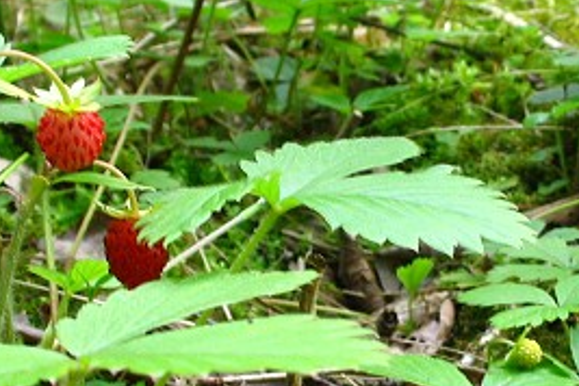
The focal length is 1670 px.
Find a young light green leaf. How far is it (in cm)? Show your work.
Location: (246, 348)
Opposite edges: (81, 358), (380, 343)
Apparent size = √((380 - 81)² + (358 - 343)²) = 299 px
Physical size ≈ 4.0 cm
Distance = focal length · physical size / apparent size = 1670 · 4.0 / 299 = 22.3 cm
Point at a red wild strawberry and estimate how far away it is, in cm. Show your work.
Location: (70, 126)
Opposite edges: (70, 87), (72, 172)
Apparent size = √((72 - 70)² + (172 - 87)²) = 85 px
Physical size ≈ 1.4 cm
Distance = focal length · physical size / apparent size = 1670 · 1.4 / 85 = 27.5 cm
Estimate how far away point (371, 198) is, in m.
0.271
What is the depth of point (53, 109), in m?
0.267
